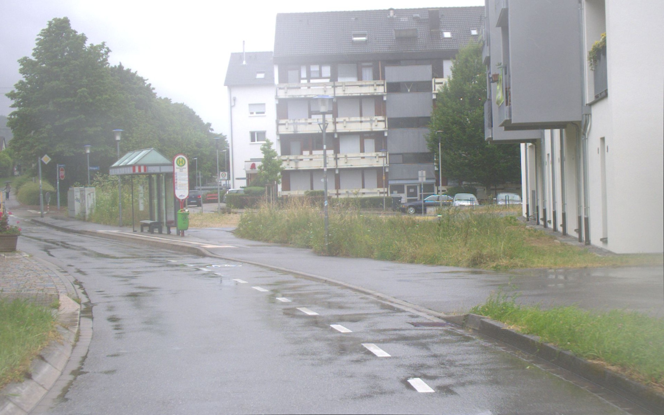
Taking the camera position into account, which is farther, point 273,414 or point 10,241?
point 10,241

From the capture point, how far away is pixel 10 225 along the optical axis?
3170 cm

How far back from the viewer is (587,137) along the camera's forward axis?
31.4m

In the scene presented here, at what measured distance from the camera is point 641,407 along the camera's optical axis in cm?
840

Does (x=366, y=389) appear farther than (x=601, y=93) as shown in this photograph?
No

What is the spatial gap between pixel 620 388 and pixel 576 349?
1.44 meters

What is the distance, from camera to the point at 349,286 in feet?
64.7

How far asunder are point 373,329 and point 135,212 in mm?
39984

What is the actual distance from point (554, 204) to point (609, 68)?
1390 cm

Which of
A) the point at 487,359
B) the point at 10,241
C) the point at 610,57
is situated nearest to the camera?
the point at 487,359

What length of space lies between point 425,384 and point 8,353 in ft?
11.0

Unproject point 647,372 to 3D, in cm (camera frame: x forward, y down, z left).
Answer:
(865, 123, -232)

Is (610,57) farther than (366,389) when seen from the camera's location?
Yes

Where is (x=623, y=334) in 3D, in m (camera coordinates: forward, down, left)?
(10.18, 1.12, -2.52)

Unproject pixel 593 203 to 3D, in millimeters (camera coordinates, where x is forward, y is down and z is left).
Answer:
(31379, 9, -6981)

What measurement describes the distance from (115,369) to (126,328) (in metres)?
3.24

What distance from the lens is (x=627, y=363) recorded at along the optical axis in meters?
9.08

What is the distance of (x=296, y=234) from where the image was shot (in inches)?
1432

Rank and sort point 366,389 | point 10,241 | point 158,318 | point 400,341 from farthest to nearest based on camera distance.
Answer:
point 158,318
point 10,241
point 400,341
point 366,389

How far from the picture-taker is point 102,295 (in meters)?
19.0

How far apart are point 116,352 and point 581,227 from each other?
2473cm

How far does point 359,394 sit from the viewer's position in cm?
898

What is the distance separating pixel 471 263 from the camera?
24.3 m
